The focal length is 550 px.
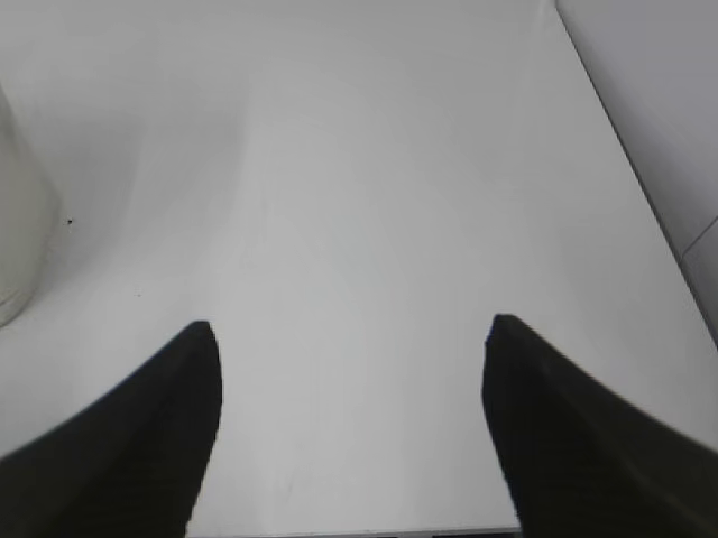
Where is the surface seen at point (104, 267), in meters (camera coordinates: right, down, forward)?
(-0.180, 0.013, 0.388)

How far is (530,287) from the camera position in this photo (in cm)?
40.5

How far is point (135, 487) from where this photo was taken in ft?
0.253

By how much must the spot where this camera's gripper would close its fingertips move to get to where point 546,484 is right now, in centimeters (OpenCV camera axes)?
(3.1, 1.3, -3.0)

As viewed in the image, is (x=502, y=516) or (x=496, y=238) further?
(x=496, y=238)

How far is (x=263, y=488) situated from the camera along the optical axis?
0.311m

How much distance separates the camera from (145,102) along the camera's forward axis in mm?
490

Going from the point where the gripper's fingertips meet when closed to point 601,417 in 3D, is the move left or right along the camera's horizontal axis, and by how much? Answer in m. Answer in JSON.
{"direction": "right", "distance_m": 0.036}

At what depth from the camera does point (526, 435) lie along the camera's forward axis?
3.88 inches

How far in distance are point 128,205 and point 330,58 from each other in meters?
0.250

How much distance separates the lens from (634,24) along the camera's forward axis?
54.2 cm

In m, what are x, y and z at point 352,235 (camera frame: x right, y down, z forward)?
(-0.007, -0.010, 0.421)

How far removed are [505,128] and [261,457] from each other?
353 millimetres

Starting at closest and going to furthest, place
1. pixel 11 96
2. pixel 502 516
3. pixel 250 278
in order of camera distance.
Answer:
pixel 502 516 < pixel 250 278 < pixel 11 96

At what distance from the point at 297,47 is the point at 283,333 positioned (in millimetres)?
320

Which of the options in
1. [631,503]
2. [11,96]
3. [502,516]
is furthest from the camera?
[11,96]

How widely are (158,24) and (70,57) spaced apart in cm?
9.3

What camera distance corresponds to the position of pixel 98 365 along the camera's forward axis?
34.5 centimetres

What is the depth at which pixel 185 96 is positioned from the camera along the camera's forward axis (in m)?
0.499

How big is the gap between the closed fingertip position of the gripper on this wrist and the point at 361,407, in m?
0.233

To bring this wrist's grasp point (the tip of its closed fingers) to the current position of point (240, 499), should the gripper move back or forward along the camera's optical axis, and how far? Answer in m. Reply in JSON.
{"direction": "forward", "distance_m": 0.186}

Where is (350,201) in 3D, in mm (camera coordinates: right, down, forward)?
(-9, -38, 442)

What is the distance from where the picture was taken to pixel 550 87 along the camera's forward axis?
548mm

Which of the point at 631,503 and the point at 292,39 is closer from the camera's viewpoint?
the point at 631,503

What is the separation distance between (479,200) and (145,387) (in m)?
0.392

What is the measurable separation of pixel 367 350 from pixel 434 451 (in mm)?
75

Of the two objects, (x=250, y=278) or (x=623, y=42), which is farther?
(x=623, y=42)
